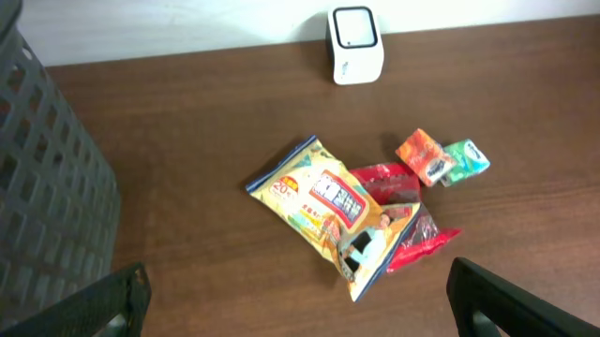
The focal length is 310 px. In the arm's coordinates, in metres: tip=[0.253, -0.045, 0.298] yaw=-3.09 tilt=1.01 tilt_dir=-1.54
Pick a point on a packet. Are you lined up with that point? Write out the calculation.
Packet: pixel (309, 190)
Going straight down, the gripper lands at: (292, 335)
Gap right in the image: about 0.020 m
Gap up in the image: about 0.170 m
Image right, in the arm's axes = (cos(yaw), sin(yaw)) = (cos(-3.09), sin(-3.09)) = (-0.999, -0.052)
Image up, in the arm's axes = (-sin(yaw), cos(yaw)) = (0.052, -0.999)
Move = gap right * image right + gap up * image up = 0.020 * (-0.999, -0.052) + 0.170 * (0.052, -0.999) = (-0.011, -0.171) m
New position = tip + move = (0.253, -0.045) + (-0.011, -0.171) = (0.242, -0.216) m
Length of the move = sqrt((-0.011)^2 + (-0.171)^2) = 0.171 m
Lined up (within 0.02 m)? 0.171 >= 0.02, so no
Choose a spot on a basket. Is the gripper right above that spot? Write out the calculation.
Basket: pixel (59, 192)
Going straight down, the gripper lands at: (292, 335)
Gap right in the image: about -0.217 m
Gap up in the image: about 0.105 m
Image right, in the arm's axes = (cos(yaw), sin(yaw)) = (cos(-3.09), sin(-3.09)) = (-0.999, -0.052)
Image up, in the arm's axes = (-sin(yaw), cos(yaw)) = (0.052, -0.999)
Move = gap right * image right + gap up * image up = -0.217 * (-0.999, -0.052) + 0.105 * (0.052, -0.999) = (0.222, -0.094) m
New position = tip + move = (0.253, -0.045) + (0.222, -0.094) = (0.475, -0.139) m
Length of the move = sqrt(0.222^2 + (-0.094)^2) = 0.241 m
Lined up (within 0.02 m)? 0.241 >= 0.02, so no
